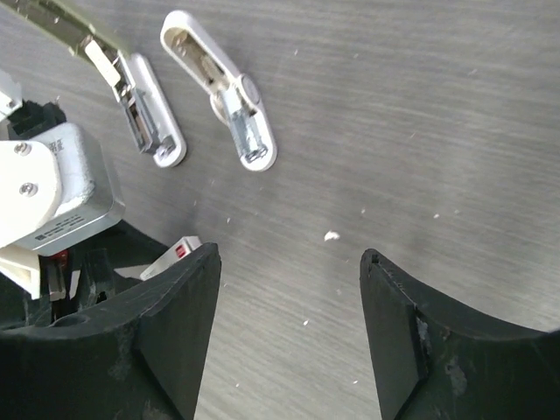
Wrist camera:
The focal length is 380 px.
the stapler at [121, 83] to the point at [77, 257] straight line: 16.6 centimetres
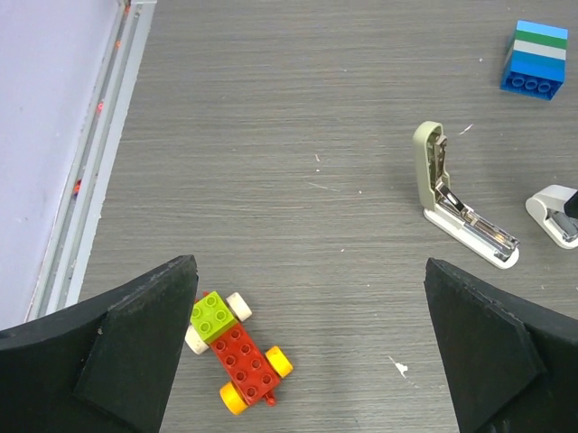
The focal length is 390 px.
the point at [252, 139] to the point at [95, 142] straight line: 20.4 centimetres
